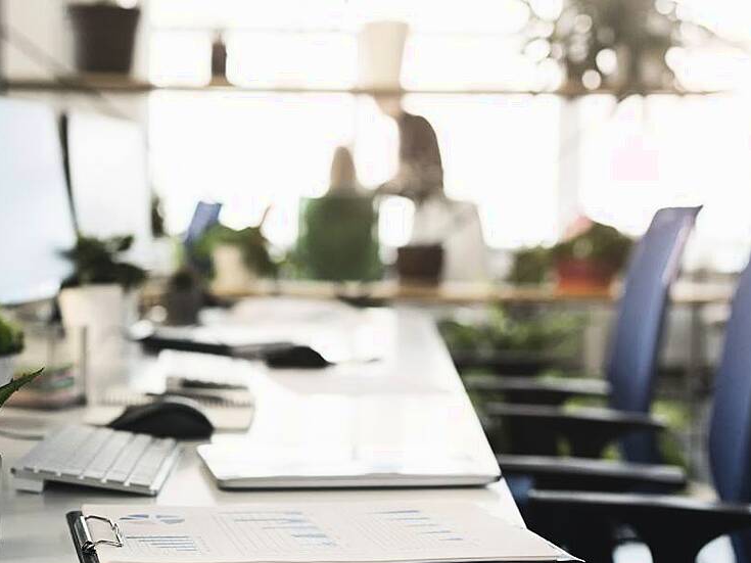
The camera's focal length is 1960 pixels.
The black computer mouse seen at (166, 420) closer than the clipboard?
no
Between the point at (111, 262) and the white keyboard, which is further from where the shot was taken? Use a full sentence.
Comparing the point at (111, 262) and the white keyboard, the more distant object is the point at (111, 262).
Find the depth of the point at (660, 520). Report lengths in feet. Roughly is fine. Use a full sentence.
The point at (660, 520) sits 5ft from the camera.
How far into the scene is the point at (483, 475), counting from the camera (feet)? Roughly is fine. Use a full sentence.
From the lens, the point at (483, 475) is about 5ft away.
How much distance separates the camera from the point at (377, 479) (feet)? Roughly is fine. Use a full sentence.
From where the picture was taken, the point at (377, 479) is about 5ft away.
